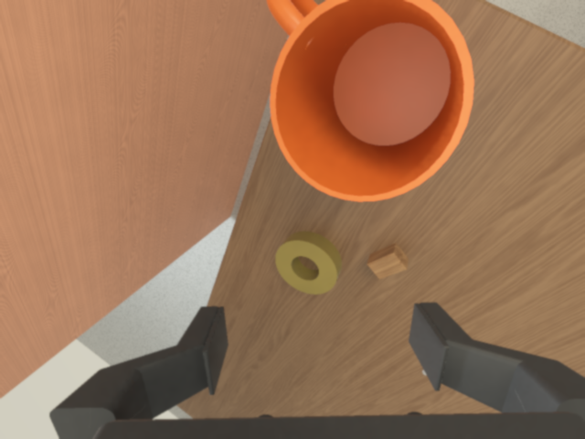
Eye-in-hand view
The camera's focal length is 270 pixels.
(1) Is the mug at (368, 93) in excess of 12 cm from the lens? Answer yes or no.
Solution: Yes
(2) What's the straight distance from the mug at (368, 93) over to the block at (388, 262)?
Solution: 14.1 cm
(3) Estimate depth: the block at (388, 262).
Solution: 24.5 cm
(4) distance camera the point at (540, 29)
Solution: 15.5 cm
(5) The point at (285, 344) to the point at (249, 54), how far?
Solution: 76.3 cm
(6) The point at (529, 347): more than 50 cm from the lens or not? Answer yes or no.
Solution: No
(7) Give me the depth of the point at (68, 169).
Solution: 49.2 cm
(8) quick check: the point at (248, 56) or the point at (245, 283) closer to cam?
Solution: The point at (245, 283)
